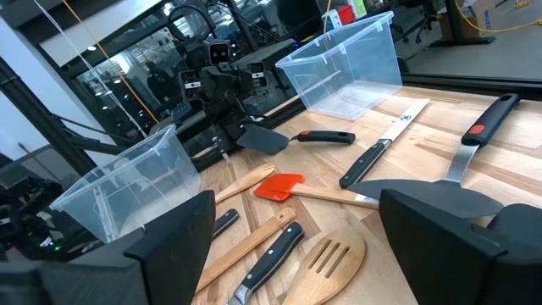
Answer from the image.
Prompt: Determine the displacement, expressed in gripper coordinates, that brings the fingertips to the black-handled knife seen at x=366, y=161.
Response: right: 0.119 m / down: 0.095 m / forward: 0.269 m

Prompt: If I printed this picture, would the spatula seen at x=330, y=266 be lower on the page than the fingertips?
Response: yes

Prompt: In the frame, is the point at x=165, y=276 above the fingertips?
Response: no

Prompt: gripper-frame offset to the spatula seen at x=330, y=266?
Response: right: 0.045 m / down: 0.151 m / forward: 0.124 m

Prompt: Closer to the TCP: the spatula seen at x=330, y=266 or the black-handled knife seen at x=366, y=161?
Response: spatula

